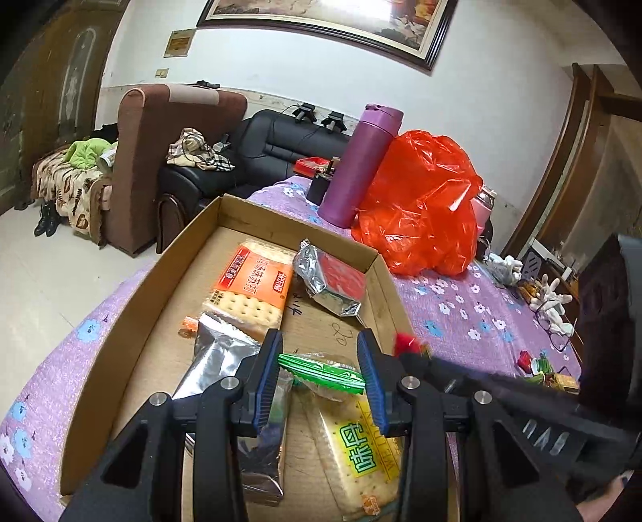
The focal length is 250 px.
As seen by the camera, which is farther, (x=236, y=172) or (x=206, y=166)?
(x=236, y=172)

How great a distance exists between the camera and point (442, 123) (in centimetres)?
135.9

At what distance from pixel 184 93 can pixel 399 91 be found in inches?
52.91

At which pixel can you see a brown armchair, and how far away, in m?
(161, 153), 0.936 m

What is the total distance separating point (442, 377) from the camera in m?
0.105

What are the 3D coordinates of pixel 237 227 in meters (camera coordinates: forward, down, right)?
(0.274, -0.051, -0.097)

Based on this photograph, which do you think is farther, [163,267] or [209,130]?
[209,130]

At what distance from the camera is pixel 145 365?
122 mm

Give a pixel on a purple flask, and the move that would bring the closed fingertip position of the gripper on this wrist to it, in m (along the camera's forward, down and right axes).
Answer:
(361, 169), offset (0.234, -0.195, 0.065)

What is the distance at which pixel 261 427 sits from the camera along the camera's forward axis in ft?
0.224

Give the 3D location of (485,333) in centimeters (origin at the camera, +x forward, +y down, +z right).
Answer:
(31.0, 9.6, 25.3)

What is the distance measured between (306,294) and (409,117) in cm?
170.4

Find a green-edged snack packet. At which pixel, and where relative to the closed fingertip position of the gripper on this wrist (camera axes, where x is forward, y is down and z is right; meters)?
(321, 372), offset (-0.022, 0.012, 0.001)

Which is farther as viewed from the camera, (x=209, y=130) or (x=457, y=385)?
(x=209, y=130)

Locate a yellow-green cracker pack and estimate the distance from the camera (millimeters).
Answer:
[361, 442], 118 millimeters

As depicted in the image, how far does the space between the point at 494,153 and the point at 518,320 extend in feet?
5.426

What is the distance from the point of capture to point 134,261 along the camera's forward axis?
1098 mm

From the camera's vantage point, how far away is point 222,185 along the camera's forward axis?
116.5 cm

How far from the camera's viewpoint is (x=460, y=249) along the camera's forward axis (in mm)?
388

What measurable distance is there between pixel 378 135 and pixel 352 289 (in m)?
0.258

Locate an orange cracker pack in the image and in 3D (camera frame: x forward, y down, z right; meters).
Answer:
[251,287], at (0.184, 0.013, -0.053)

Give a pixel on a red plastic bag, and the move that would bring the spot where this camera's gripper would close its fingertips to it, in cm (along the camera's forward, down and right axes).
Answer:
[421,205], offset (21.3, -13.4, 15.4)

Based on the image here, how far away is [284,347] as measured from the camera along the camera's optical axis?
17.9 centimetres
